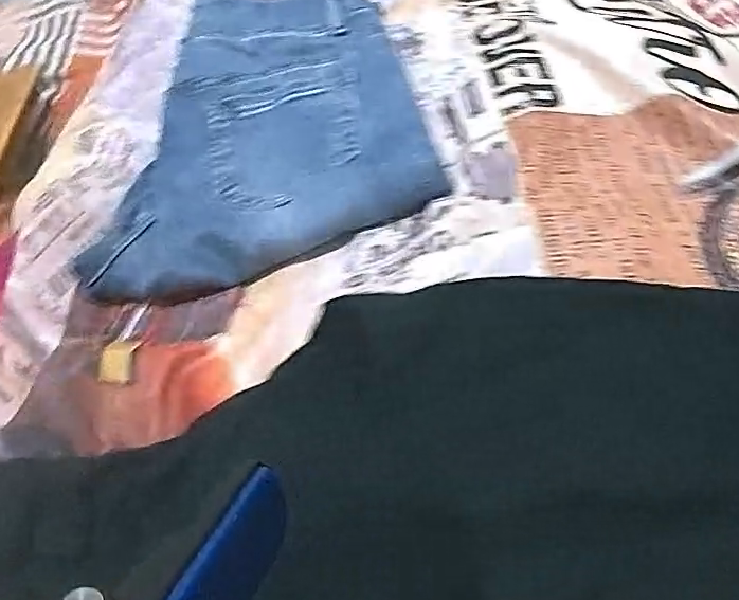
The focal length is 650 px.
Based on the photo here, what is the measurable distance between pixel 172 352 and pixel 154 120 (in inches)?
9.88

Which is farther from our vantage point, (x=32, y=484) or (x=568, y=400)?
(x=32, y=484)

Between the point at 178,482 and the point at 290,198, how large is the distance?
0.199 m

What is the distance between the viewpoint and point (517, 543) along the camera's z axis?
0.211 meters

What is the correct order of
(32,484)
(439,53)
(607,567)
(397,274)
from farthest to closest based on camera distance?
1. (439,53)
2. (397,274)
3. (32,484)
4. (607,567)

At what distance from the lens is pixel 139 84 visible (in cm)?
56.0

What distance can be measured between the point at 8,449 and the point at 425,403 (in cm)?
23.8

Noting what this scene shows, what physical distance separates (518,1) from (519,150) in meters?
0.254

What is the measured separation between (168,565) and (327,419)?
17.1 centimetres

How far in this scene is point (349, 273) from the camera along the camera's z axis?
0.369 metres

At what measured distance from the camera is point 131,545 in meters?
0.268

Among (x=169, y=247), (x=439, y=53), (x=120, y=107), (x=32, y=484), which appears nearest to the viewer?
(x=32, y=484)

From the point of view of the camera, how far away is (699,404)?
0.742 feet

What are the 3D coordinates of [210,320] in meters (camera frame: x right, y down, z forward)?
(-0.102, 0.013, 0.404)

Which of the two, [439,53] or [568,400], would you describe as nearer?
[568,400]

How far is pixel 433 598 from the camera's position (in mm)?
206

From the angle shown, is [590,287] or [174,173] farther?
[174,173]

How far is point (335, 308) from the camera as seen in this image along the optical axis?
29.5cm

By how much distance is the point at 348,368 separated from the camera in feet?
0.879

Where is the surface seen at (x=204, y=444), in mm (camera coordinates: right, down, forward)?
(-77, 64, 285)

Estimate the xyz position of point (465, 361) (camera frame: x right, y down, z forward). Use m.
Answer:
(0.038, 0.024, 0.255)

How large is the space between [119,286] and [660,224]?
1.096 ft

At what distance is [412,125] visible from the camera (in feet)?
1.366
